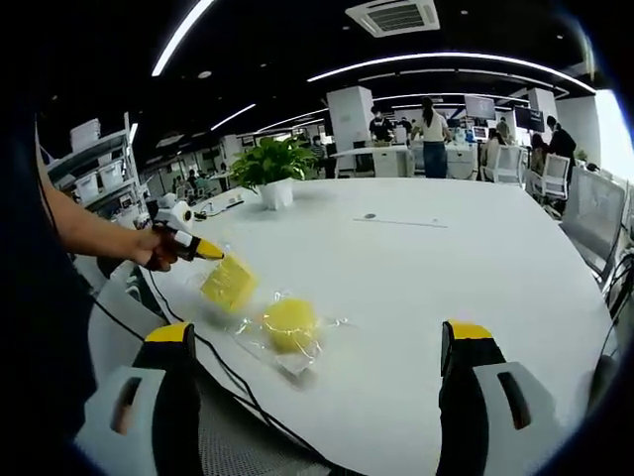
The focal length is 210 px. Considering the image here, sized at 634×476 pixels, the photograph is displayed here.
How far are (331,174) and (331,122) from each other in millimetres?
1939

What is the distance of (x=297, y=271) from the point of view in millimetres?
457

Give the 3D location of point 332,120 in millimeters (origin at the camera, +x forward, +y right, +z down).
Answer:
(5389, 402, -3284)

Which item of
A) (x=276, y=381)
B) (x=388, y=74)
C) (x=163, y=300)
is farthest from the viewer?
(x=388, y=74)

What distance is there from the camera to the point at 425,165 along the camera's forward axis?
243.2 cm

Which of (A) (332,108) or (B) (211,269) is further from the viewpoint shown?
(A) (332,108)

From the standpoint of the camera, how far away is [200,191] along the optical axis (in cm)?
514.5

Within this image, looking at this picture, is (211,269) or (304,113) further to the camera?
(304,113)

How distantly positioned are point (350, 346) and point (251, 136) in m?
6.698

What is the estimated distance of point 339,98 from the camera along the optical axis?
5.006m

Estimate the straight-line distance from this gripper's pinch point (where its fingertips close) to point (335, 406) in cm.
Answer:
15.4

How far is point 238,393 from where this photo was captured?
0.205m

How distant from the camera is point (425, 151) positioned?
2.345m

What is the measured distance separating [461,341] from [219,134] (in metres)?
7.169

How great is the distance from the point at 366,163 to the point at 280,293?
4.355 m

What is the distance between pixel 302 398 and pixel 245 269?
0.732 ft

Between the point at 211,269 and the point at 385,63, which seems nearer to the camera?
the point at 211,269

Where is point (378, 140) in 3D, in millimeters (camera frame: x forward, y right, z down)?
(3851, 1240, -1926)

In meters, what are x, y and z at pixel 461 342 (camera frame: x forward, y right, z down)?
(0.068, 0.064, 0.049)

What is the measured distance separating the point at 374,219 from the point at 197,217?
104.9 centimetres

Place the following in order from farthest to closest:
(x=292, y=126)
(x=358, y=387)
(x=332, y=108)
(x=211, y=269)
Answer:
1. (x=292, y=126)
2. (x=332, y=108)
3. (x=211, y=269)
4. (x=358, y=387)

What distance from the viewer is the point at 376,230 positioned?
56.4 cm

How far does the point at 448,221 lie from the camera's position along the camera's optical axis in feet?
1.720

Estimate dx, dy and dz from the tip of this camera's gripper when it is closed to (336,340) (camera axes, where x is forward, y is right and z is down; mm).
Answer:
(146, 15, 99)

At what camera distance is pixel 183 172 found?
5.300 meters

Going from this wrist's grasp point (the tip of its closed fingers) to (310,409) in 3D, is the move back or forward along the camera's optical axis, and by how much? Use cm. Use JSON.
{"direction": "forward", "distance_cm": 5.4}

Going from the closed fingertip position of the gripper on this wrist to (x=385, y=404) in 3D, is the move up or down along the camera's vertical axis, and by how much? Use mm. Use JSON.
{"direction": "down", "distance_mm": 138}
